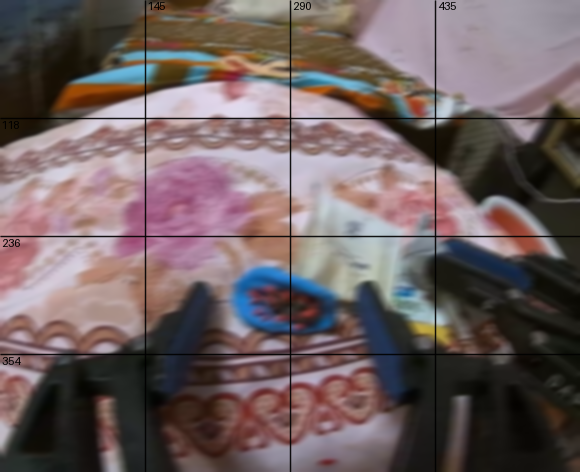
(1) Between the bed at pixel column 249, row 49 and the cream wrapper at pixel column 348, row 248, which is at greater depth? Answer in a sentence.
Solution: Depth comparison of the bed at pixel column 249, row 49 and the cream wrapper at pixel column 348, row 248: the farther is the bed.
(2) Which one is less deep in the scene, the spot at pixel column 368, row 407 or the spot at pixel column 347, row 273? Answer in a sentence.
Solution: Between the spot at pixel column 368, row 407 and the spot at pixel column 347, row 273, the one more in the foreground is the spot at pixel column 368, row 407.
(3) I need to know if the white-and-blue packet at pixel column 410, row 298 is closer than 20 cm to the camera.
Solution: yes
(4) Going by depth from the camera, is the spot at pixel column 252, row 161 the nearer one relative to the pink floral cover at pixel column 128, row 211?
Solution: no
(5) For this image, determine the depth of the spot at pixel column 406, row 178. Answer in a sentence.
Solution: The z-distance from the camera to the spot at pixel column 406, row 178 is 21.7 cm.
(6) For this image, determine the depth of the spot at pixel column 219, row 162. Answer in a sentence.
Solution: The range from the camera to the spot at pixel column 219, row 162 is 17.1 cm.
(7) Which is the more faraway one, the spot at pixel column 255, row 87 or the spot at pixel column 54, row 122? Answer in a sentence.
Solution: As for the spot at pixel column 255, row 87 and the spot at pixel column 54, row 122, the farther away is the spot at pixel column 54, row 122.
